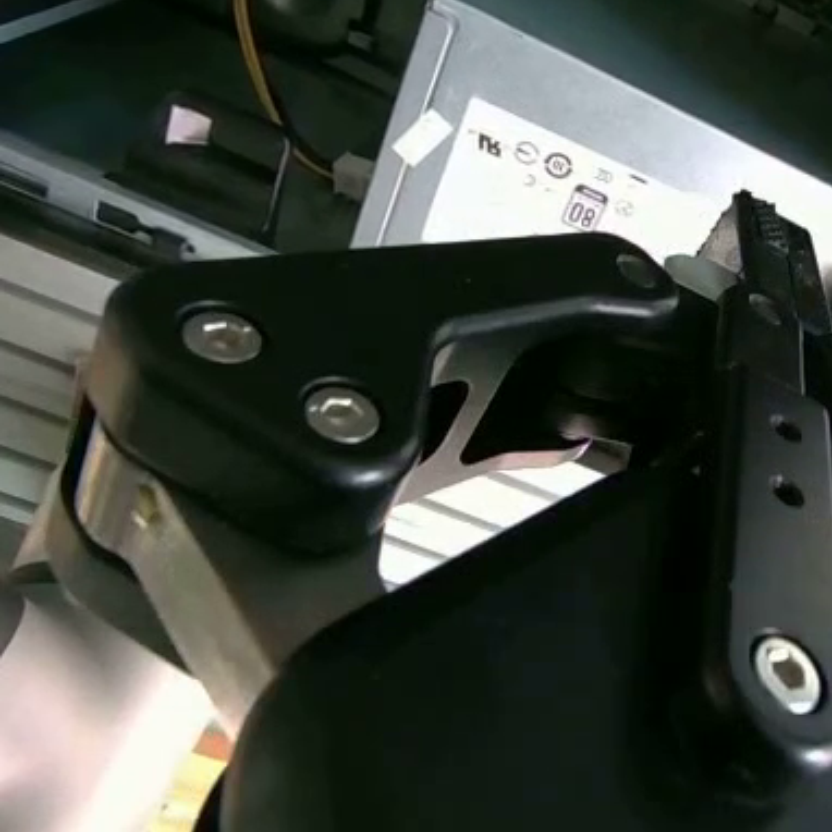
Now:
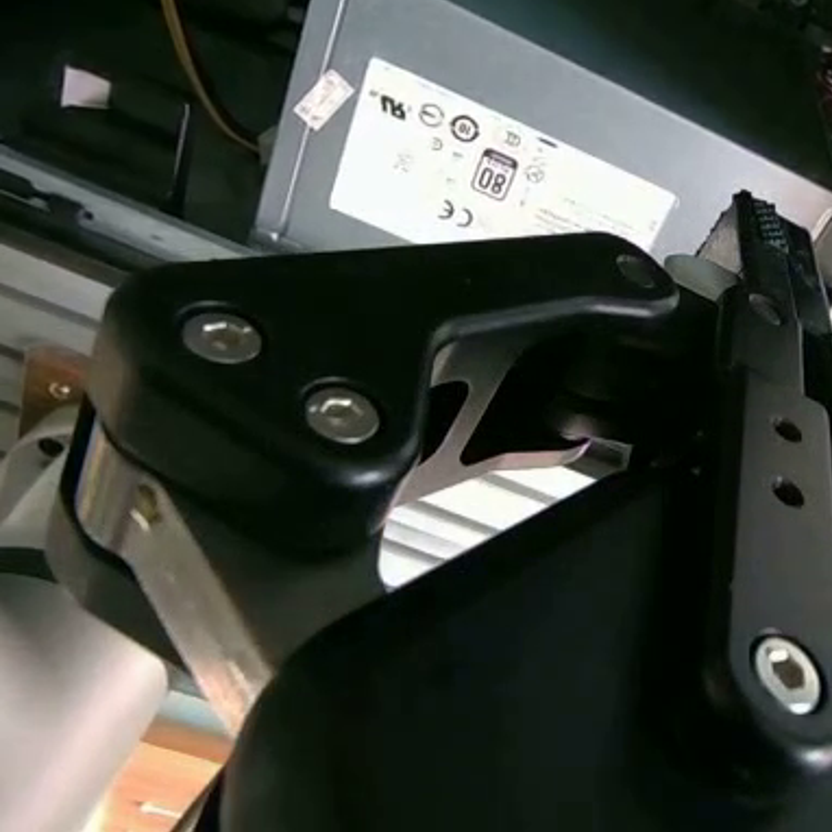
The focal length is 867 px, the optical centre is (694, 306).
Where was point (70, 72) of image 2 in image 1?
[177, 111]
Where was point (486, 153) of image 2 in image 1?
[578, 189]
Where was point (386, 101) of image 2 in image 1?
[483, 139]
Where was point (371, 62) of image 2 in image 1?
[470, 101]
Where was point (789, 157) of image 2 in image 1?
out of view
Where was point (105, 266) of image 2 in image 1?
hidden
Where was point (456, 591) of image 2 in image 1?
on the gripper
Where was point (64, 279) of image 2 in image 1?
hidden
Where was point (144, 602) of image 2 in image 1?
on the gripper
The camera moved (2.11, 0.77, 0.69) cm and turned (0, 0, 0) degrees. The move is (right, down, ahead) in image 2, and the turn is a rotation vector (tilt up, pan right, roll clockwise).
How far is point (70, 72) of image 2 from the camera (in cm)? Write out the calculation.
Same point in image 1: (177, 111)
Lens distortion: too large to triangulate
Depth ≈ 20.3 cm
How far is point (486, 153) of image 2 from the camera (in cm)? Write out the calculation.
Same point in image 1: (578, 189)
Lens distortion: small
With the camera's turn undone = (578, 189) rotated by (0, 0, 0) degrees = (578, 189)
Disparity in x = 578 - 486 = 92 px
Pixels from centre = 578 - 694 = -116 px
Depth = (focal length · move right - pixels from centre · move ahead) / disparity = (867 · 2.11 - (-116) · 0.69) / 92 = (1829.37 - (-80.04)) / 92 = 1909.41 / 92 = 20.8 cm
